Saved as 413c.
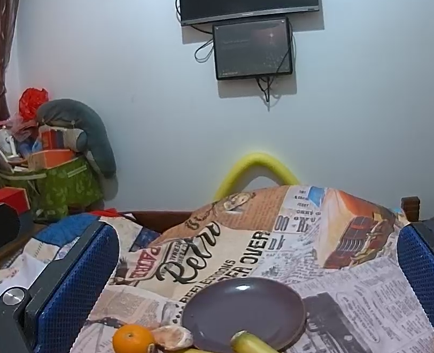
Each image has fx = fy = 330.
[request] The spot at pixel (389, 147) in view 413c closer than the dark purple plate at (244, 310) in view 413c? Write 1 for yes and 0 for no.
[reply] 0
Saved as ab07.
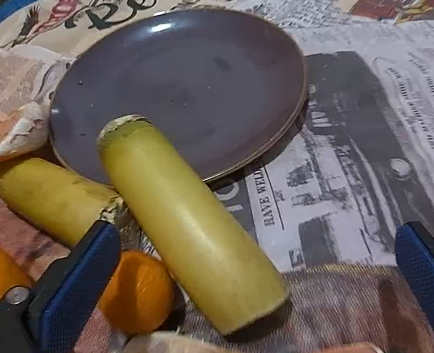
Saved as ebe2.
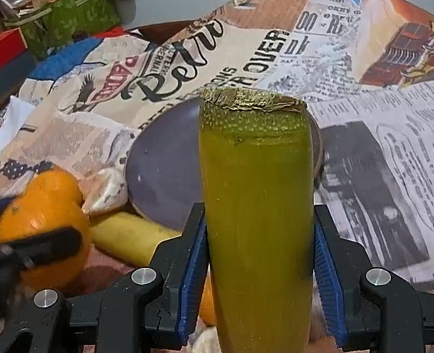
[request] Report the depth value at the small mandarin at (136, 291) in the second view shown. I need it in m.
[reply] 0.13 metres
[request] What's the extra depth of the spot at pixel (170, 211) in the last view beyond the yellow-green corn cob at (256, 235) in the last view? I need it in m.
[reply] 0.20 metres
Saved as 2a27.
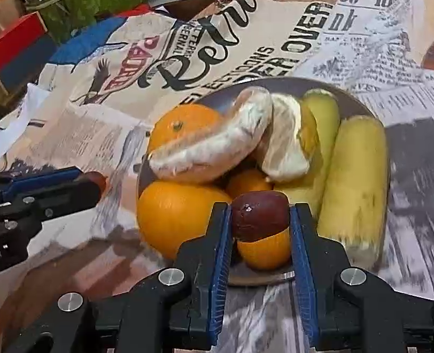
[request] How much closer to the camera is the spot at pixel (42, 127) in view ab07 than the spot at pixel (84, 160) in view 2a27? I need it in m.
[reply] 0.13 metres
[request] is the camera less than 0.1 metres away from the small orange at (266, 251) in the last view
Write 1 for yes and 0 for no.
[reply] 0
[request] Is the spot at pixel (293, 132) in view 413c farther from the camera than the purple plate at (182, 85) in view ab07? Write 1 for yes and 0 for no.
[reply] 1
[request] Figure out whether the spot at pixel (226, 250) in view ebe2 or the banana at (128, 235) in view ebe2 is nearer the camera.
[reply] the spot at pixel (226, 250) in view ebe2
